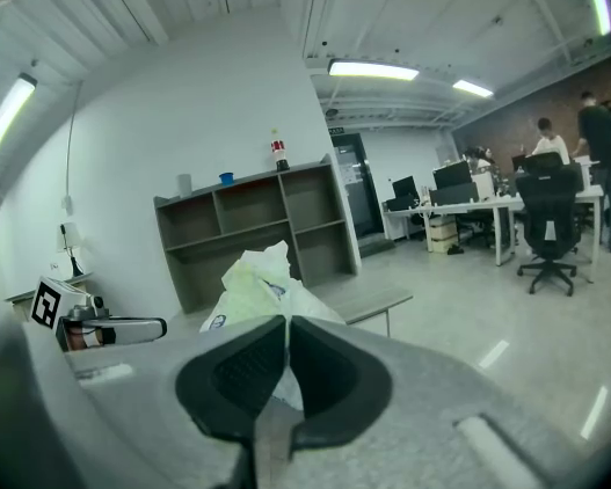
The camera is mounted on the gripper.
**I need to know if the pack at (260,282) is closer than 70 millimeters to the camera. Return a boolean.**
False

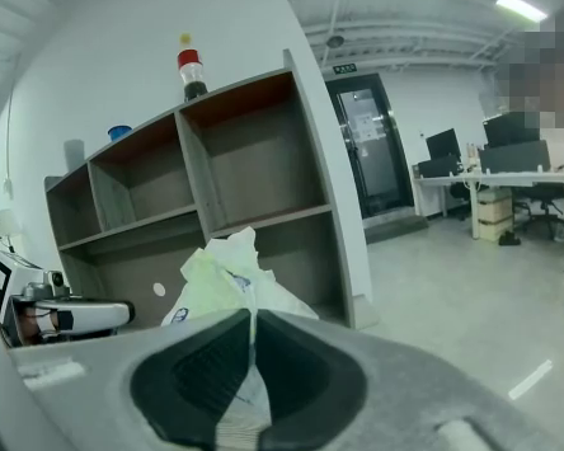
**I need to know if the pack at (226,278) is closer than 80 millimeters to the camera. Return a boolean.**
False

